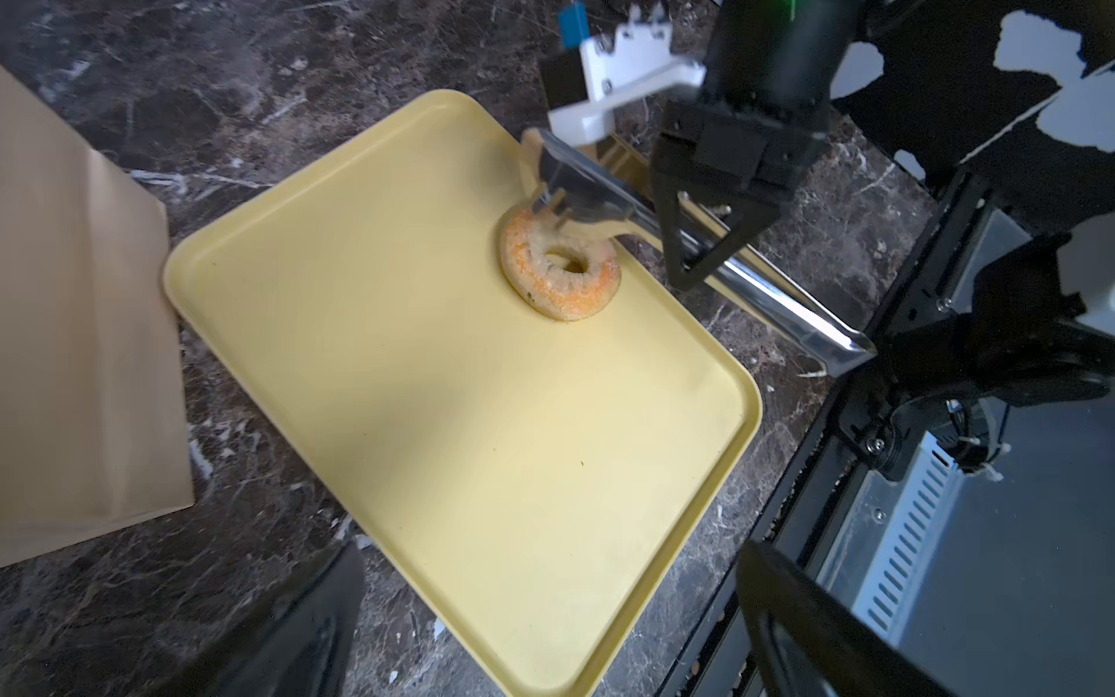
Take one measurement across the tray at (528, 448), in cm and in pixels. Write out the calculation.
True span: about 39.0 cm
Edge pixels: (309, 166), (662, 575)
Apparent span = sqrt((662 - 309)^2 + (575 - 166)^2) = 540 px
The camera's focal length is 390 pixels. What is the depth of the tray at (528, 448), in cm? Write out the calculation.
Distance = focal length * true span / apparent span = 390 * 39.0 / 540 = 28.2 cm
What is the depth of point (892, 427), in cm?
33.5
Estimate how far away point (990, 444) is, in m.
0.369
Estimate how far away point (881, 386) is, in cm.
35.7
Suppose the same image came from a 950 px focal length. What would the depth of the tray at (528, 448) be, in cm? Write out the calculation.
Distance = focal length * true span / apparent span = 950 * 39.0 / 540 = 68.6 cm
